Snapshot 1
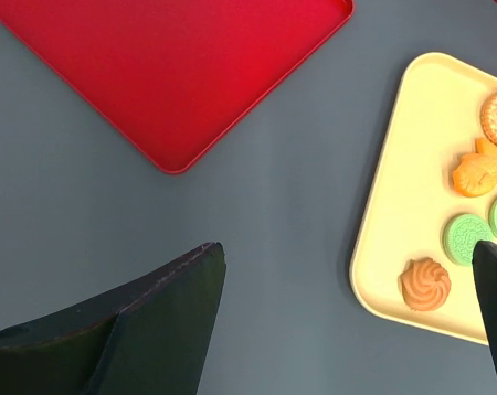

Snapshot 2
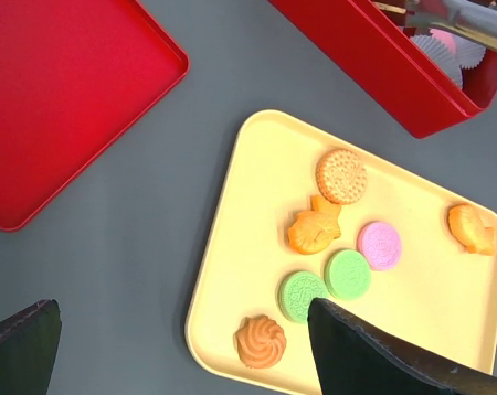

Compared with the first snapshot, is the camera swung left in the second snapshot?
No

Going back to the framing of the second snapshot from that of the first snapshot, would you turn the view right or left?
Right

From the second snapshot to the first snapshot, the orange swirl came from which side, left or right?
Left

